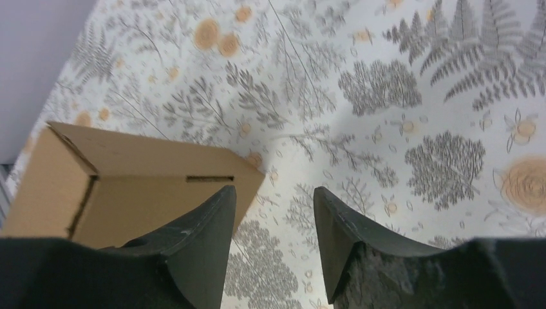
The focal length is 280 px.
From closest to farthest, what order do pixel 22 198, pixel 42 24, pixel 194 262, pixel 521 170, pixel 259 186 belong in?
pixel 194 262
pixel 22 198
pixel 521 170
pixel 259 186
pixel 42 24

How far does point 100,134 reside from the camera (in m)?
0.176

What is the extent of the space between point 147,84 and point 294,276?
316 millimetres

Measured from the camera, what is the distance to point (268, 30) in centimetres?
30.8

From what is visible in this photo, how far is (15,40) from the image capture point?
0.448 m

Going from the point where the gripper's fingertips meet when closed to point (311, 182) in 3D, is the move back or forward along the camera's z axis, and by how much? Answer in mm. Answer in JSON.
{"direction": "forward", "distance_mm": 126}

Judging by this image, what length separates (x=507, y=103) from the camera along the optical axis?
0.699 ft

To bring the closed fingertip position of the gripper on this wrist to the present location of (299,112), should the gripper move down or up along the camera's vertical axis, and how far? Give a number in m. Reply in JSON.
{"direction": "up", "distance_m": 0.064}

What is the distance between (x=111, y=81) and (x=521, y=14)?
48.5 centimetres

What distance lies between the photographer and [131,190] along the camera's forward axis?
15.1 cm

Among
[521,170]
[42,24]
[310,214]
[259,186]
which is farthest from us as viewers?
[42,24]

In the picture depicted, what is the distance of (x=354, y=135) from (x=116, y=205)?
0.200 metres

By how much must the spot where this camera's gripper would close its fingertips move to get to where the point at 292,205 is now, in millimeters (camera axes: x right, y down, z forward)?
(18, 30, 133)

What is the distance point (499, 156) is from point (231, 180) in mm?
214

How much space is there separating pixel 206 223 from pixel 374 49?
9.33 inches

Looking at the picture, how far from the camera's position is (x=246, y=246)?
0.301 meters

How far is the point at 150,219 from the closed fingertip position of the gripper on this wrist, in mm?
87

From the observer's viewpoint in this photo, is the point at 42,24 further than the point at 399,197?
Yes

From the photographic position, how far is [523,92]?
0.209m

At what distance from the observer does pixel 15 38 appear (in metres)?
0.445

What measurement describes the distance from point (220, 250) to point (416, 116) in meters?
0.207

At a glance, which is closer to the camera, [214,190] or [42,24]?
[214,190]

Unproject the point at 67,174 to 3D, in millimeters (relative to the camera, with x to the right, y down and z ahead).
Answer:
(-104, 8, 138)

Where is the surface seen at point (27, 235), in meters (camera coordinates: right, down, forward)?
(-0.137, 0.043, 0.152)

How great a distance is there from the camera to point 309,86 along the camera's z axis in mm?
284

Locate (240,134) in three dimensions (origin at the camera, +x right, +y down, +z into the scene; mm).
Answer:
(-40, -26, 314)

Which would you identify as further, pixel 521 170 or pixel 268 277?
pixel 268 277
